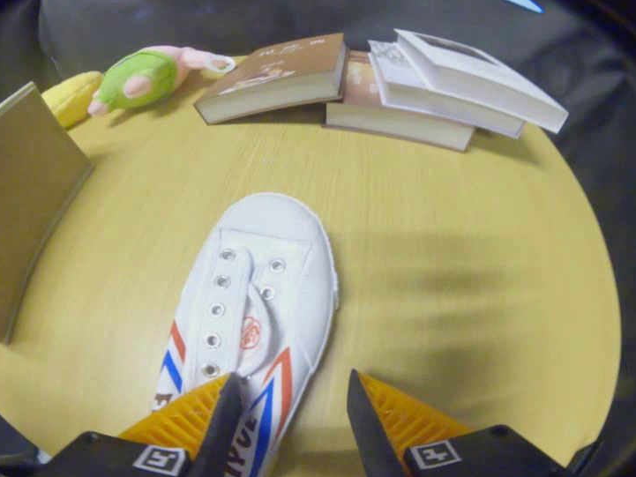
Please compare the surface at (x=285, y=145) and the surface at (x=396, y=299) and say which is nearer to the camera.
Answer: the surface at (x=396, y=299)
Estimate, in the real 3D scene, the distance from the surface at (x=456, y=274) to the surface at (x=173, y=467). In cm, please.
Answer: 22.1 centimeters
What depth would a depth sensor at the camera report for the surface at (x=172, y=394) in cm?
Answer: 12.0 centimeters
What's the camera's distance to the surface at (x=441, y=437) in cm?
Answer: 7.3 centimeters
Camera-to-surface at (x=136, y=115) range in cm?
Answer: 35.2 centimeters
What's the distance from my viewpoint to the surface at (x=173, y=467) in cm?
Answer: 4.7 centimeters
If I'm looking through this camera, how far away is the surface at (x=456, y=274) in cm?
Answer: 20.6 centimeters
